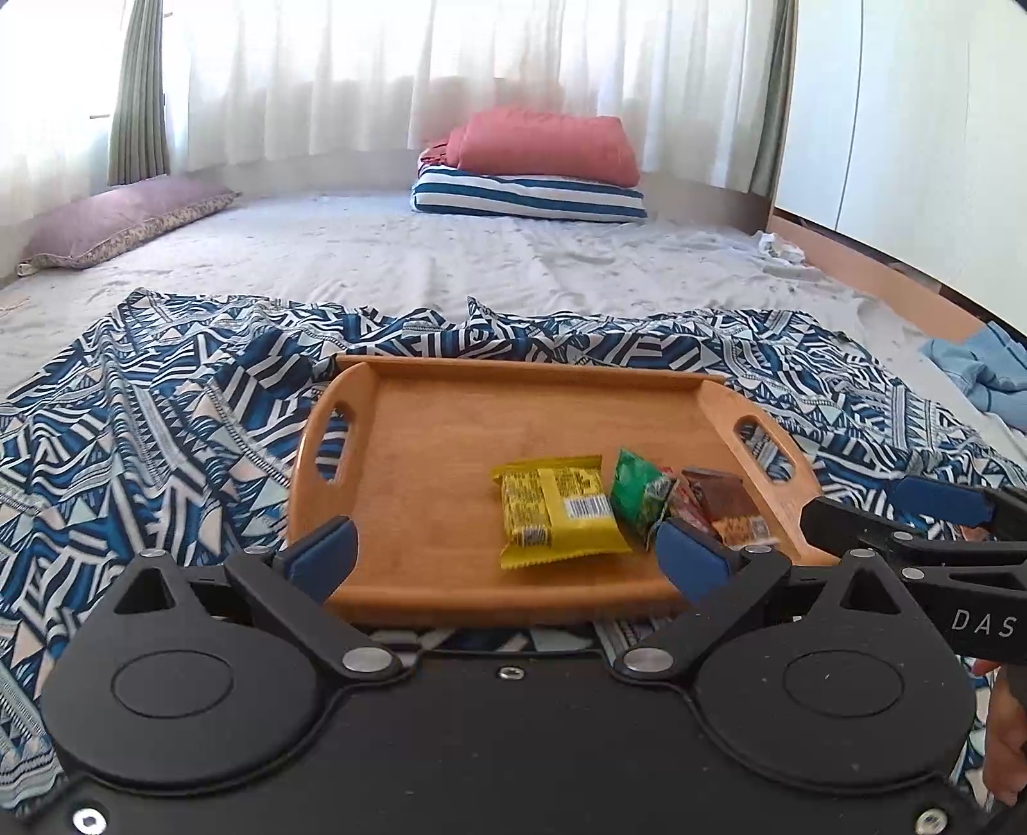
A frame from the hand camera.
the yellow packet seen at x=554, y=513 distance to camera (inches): 11
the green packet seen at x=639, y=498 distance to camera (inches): 11
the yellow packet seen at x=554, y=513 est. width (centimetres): 7
